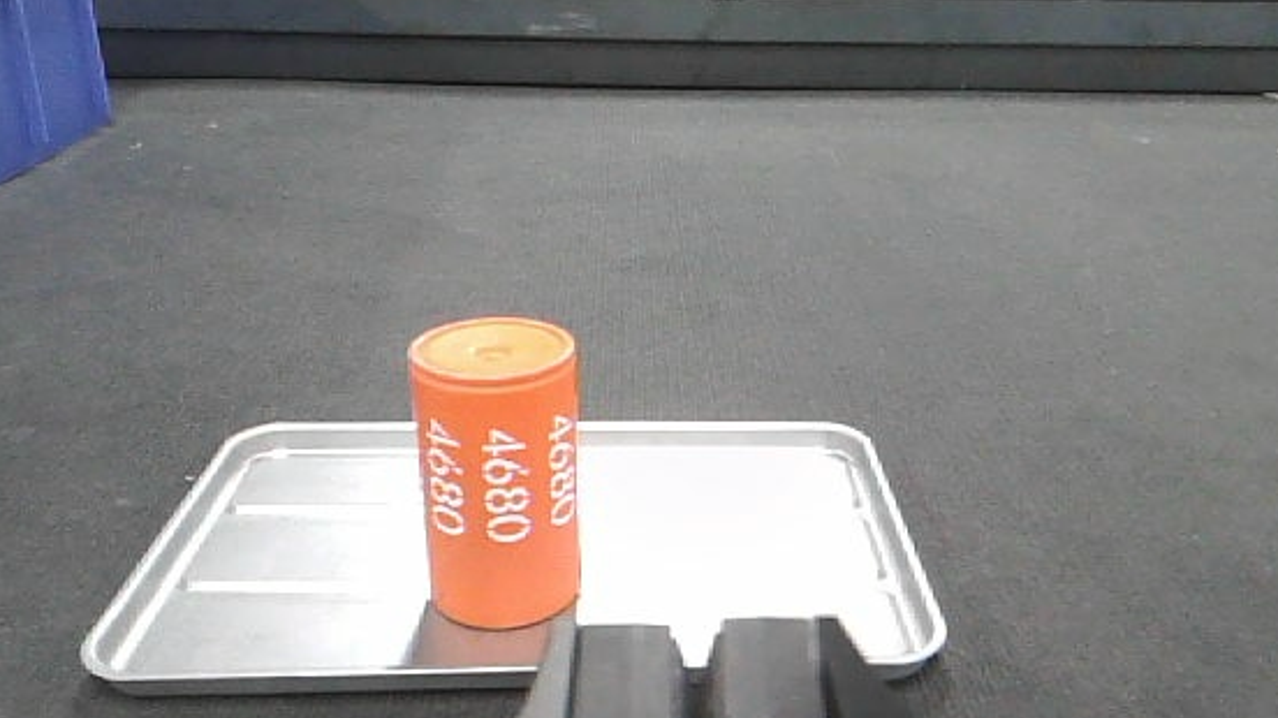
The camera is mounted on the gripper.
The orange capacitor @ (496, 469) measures 4.2 cm across.
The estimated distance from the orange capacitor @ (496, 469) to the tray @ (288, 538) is 10.3 cm.
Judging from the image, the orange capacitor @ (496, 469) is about 9.0 cm long.
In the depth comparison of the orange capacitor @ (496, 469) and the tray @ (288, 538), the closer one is the orange capacitor.
